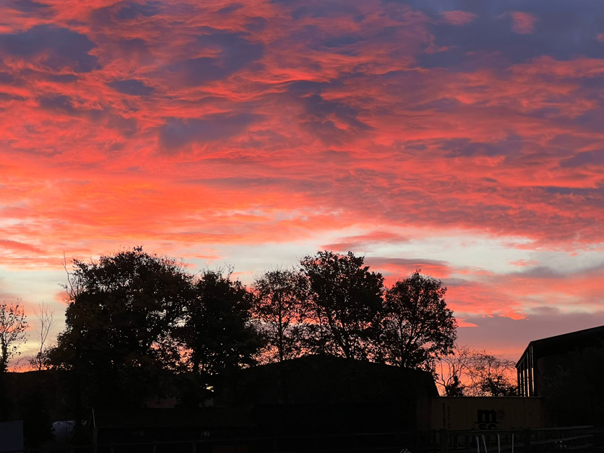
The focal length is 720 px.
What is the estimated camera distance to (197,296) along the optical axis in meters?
48.0

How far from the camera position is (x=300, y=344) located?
52.0 meters

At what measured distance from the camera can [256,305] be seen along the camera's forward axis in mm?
56010

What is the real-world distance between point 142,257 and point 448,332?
2210cm

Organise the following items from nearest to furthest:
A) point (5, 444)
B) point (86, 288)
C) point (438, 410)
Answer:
point (5, 444) → point (438, 410) → point (86, 288)

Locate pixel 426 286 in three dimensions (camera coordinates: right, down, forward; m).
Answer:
(8.88, 4.30, 51.51)

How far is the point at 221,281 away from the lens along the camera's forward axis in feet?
160

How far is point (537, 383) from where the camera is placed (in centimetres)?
5974

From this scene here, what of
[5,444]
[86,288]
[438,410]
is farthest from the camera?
[86,288]

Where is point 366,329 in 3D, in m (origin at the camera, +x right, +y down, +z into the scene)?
(4.50, 7.18, 49.92)

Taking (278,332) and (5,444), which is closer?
(5,444)

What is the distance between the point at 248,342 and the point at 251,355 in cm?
217

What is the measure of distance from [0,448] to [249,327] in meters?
20.0

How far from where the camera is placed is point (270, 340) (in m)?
54.4

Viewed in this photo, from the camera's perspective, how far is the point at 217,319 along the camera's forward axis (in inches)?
1858

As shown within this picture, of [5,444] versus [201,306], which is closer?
[5,444]

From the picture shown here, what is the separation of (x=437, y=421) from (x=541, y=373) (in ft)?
68.3

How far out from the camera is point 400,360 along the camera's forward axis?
1969 inches

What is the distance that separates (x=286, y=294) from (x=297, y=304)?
1372 mm

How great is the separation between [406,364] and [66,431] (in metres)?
23.9

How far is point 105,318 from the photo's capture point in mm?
45091

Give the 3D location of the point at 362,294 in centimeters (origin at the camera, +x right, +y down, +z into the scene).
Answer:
(419, 474, 5008)
